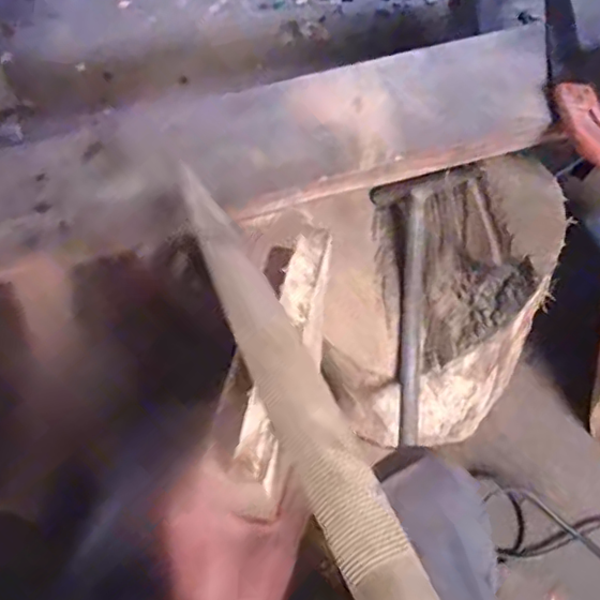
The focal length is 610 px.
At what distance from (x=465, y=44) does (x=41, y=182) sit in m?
0.470

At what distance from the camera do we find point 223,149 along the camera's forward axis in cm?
62.8

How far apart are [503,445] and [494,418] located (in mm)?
42

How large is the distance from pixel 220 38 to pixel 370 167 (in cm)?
102.6

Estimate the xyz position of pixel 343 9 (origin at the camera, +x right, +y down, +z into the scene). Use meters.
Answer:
(0.104, -0.700, 1.430)

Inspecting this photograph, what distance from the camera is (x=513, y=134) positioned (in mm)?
595

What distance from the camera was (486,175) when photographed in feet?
2.243

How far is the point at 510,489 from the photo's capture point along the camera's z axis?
0.885 metres

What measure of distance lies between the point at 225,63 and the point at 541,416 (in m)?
1.040

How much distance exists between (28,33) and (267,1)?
2.017ft

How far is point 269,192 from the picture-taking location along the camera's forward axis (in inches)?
22.49

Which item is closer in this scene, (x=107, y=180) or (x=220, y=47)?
(x=107, y=180)

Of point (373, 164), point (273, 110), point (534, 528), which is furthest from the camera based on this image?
point (534, 528)

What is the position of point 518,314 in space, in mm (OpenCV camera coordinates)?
(235, 16, 646)

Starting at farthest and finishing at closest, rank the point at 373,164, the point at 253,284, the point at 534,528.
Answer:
the point at 534,528 → the point at 373,164 → the point at 253,284

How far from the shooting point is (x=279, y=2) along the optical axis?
4.705 feet

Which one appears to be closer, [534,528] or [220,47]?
[534,528]

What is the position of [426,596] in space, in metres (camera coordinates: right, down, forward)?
(0.048, 0.110, 0.232)

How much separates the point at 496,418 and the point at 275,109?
0.616 meters

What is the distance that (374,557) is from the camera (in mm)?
241

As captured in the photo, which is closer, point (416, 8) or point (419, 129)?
point (419, 129)

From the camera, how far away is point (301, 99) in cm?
62.6

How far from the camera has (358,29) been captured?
1.402 metres
